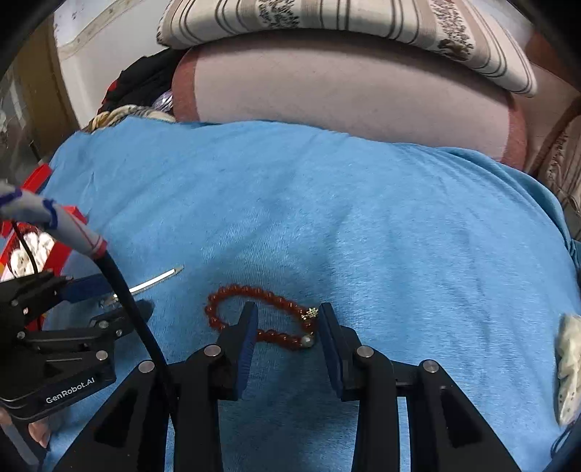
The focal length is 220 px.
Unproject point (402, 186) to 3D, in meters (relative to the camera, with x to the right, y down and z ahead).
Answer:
(0.129, -0.072, 0.217)

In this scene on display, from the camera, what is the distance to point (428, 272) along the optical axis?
0.498 feet

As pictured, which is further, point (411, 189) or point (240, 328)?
point (411, 189)

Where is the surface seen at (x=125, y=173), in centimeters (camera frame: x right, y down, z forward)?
(-24.6, -11.8, 26.0)

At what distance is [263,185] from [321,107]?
22.0 centimetres

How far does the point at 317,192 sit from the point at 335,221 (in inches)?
1.62

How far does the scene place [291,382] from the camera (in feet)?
0.374

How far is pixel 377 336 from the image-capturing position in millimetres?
128

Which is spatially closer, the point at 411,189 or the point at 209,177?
the point at 411,189

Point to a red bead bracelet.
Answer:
(232, 290)

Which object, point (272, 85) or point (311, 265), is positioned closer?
point (311, 265)

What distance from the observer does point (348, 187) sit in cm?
21.4

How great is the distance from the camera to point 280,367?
11.9 centimetres

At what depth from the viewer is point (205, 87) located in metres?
0.324

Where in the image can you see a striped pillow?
[345, 21]

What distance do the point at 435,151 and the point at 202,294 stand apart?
39.5 cm

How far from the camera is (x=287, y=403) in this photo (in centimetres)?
10.7

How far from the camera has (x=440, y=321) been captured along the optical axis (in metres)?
0.129

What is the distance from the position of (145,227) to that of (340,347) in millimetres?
206

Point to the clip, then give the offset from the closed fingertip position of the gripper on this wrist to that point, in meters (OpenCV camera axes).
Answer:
[156, 281], offset (-0.105, -0.012, 0.027)
